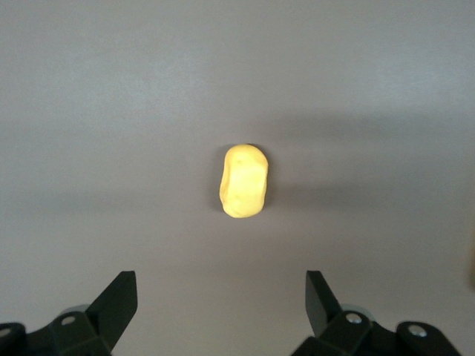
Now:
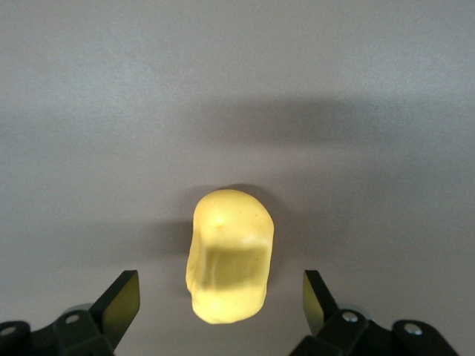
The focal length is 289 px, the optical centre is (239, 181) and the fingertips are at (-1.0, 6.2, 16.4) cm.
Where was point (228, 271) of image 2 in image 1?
[244, 184]
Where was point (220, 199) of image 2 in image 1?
[239, 147]
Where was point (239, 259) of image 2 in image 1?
[250, 178]
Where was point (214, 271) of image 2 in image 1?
[236, 184]
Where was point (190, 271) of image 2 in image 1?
[223, 189]
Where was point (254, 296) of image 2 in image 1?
[257, 198]
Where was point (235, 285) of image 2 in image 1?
[247, 193]
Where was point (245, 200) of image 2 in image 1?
[253, 149]
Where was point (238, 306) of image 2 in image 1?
[249, 204]
